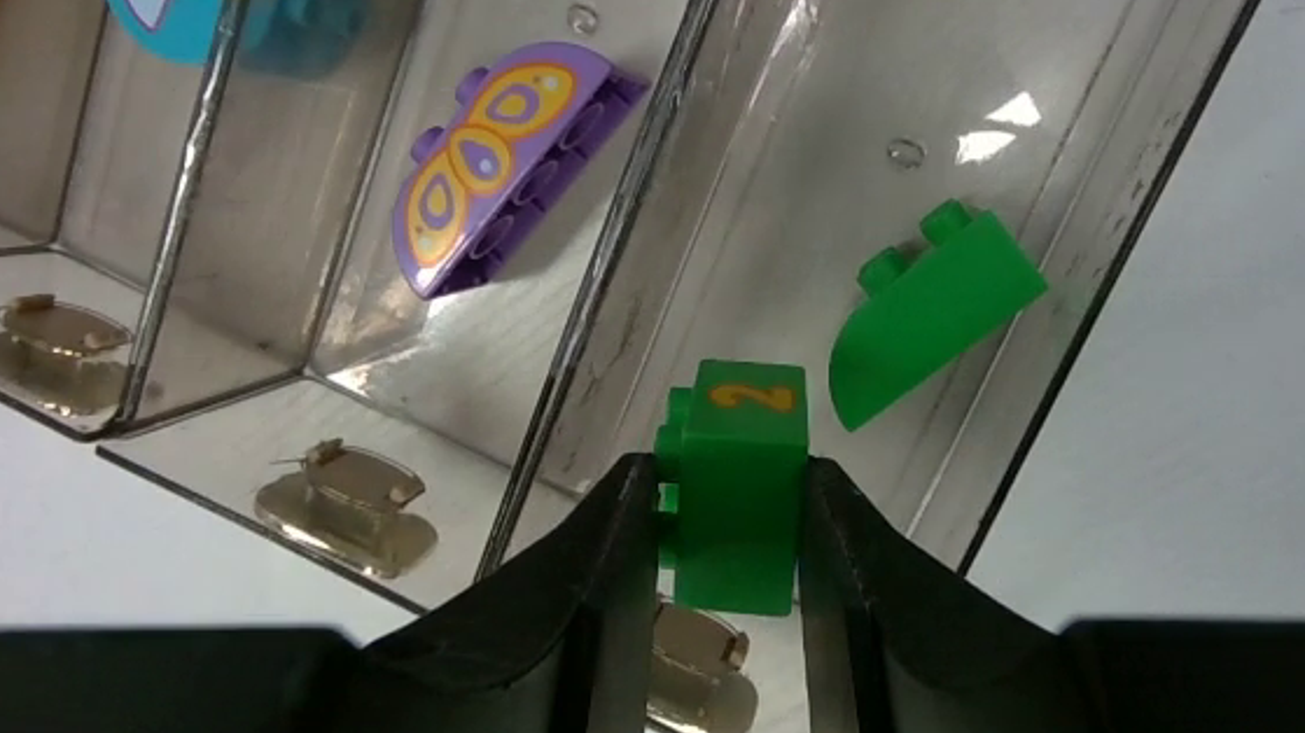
Is it true or false that the purple butterfly brick @ (x=510, y=166) lies on the side of the green curved brick @ (x=934, y=313) opposite the left?
Answer: False.
Which side of the purple butterfly brick @ (x=510, y=166), left or right in the camera view, faces away from the green curved brick @ (x=934, y=313)?
Answer: Left.
If you convert top-origin pixel y to y-up coordinates using y' = height - y, which has the larger y', the purple butterfly brick @ (x=510, y=166) or the green curved brick @ (x=934, y=313)?
Answer: The purple butterfly brick.
